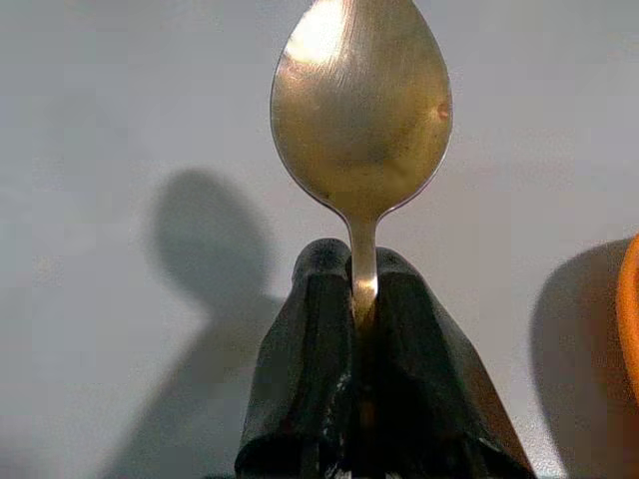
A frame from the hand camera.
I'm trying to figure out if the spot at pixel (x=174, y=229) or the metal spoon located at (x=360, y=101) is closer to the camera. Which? The metal spoon located at (x=360, y=101) is in front.
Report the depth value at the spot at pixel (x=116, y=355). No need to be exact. I'd say 11 cm.
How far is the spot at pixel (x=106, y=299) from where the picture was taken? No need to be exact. 12 cm.
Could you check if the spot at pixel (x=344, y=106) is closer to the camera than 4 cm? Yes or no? No
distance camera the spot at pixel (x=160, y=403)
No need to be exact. It's roughly 10 cm from the lens.
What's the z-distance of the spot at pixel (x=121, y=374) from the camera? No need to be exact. It's about 10 cm away.
